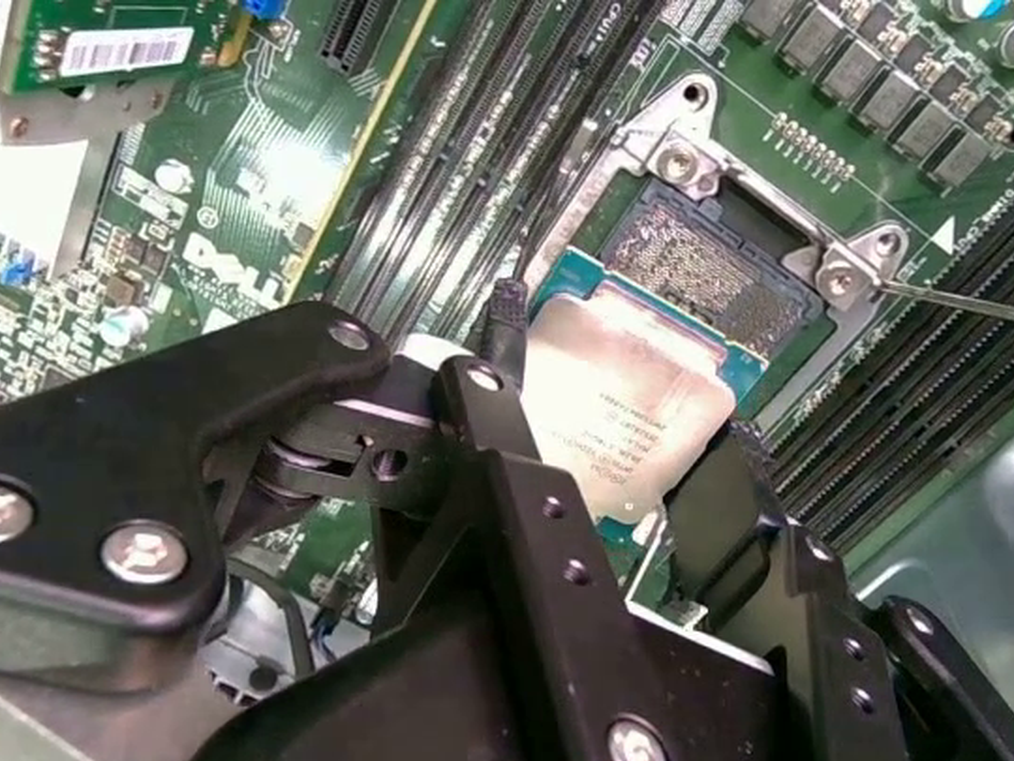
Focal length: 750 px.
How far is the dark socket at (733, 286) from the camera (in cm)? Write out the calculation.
Physical size ≈ 5.1 cm
Edge pixels: (622, 217), (802, 329)
Size in pixels = sqrt((802 - 622)^2 + (329 - 217)^2) = 212 px
Depth = focal length * physical size / size in pixels = 750 * 5.1 / 212 = 18.0 cm
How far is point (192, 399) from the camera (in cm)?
7.9
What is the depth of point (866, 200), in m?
0.17
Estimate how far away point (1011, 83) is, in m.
0.15
